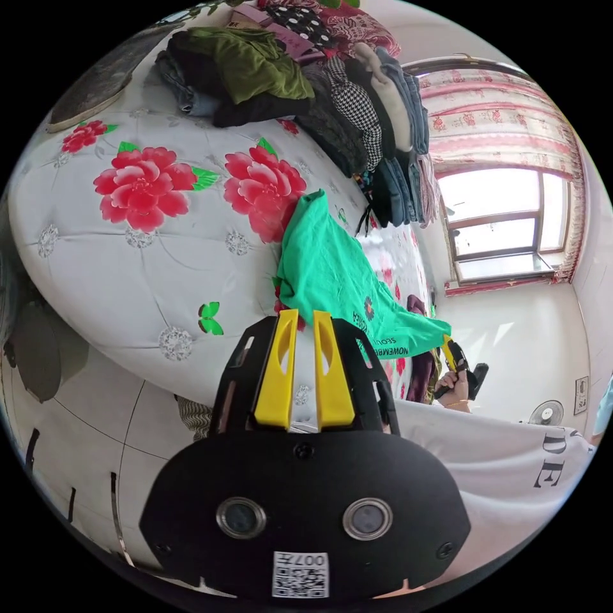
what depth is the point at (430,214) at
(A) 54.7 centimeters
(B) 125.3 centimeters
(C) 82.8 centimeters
(A)
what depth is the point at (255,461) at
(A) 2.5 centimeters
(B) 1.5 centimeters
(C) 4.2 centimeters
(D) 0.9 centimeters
(C)
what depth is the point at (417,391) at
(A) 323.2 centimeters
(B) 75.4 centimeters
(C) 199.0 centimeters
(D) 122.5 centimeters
(B)
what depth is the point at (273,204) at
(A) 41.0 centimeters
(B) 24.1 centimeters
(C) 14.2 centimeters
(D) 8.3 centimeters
(B)
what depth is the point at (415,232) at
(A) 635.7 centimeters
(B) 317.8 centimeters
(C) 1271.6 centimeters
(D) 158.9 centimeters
(D)
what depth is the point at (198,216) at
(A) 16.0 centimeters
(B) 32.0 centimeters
(A)
